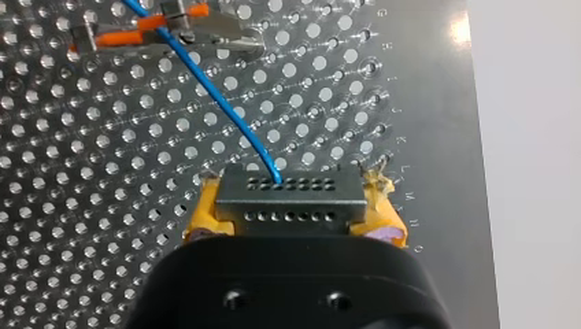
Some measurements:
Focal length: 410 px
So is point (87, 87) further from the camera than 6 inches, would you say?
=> yes
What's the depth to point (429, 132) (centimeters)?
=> 26.7
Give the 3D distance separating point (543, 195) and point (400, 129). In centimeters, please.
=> 11.1
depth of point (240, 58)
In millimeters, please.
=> 266
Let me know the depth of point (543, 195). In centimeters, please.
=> 28.3
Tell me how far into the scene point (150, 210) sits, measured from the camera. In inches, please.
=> 11.9
